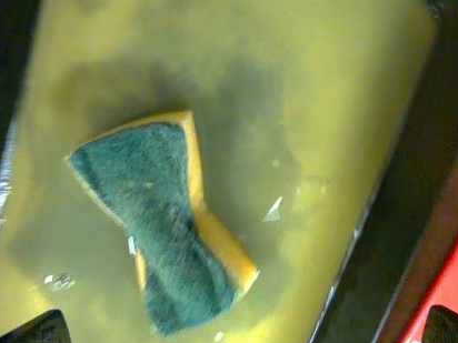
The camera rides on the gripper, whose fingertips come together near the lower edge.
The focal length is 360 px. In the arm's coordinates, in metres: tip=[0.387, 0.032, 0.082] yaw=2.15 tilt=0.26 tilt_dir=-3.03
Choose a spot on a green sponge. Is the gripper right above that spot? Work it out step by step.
Green sponge: at (135, 167)
Spot straight below the gripper: (227, 228)
Gap right in the image ~ -0.038 m
Gap up in the image ~ 0.035 m
Image right, in the arm's axes = (cos(yaw), sin(yaw)) = (cos(2.15), sin(2.15)) = (-0.547, 0.837)
Image up, in the arm's axes = (-sin(yaw), cos(yaw)) = (-0.837, -0.547)
Move = gap right * image right + gap up * image up = -0.038 * (-0.547, 0.837) + 0.035 * (-0.837, -0.547) = (-0.009, -0.051) m
New position = tip + move = (0.387, 0.032) + (-0.009, -0.051) = (0.378, -0.019) m
Length of the move = sqrt((-0.009)**2 + (-0.051)**2) = 0.052 m
Lined up (within 0.02 m)? 0.052 >= 0.02, so no
